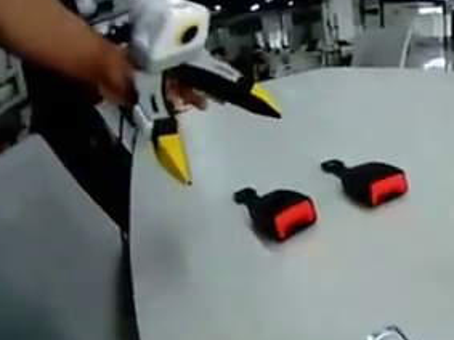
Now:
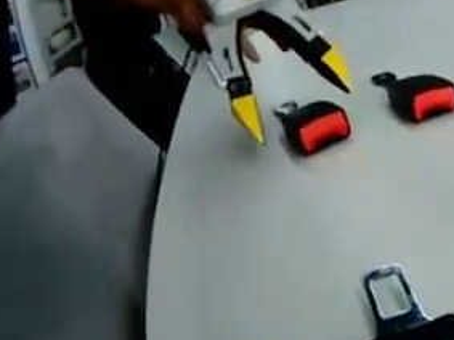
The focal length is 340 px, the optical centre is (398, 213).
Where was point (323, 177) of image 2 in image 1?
[300, 259]
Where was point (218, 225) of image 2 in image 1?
[208, 306]
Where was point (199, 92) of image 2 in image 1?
[147, 171]
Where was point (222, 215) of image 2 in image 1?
[209, 297]
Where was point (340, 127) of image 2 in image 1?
[308, 214]
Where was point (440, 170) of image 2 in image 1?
[402, 247]
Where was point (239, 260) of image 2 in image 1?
[241, 337]
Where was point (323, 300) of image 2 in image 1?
out of view
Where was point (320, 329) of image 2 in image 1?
out of view
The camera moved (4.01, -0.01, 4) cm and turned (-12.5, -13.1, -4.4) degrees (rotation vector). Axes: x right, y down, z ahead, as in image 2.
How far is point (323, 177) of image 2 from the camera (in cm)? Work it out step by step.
Match in image 1: (300, 259)
Lens distortion: small
Without the rotation = (300, 259) rotated by (12.5, 13.1, 4.4) degrees = (380, 179)
Shift in x = 380 - 323 = 57 px
Pixels from centre = 380 - 398 = -18 px
Depth = (focal length · move right - pixels from centre · move ahead) / shift = (340 · 4.01 - (-18) · 4) / 57 = (1363.4 - (-72)) / 57 = 1435.4 / 57 = 25.2 cm
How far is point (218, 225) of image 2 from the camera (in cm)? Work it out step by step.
Match in image 1: (208, 306)
Lens distortion: too large to triangulate
Depth by eye ≈ 23.5 cm
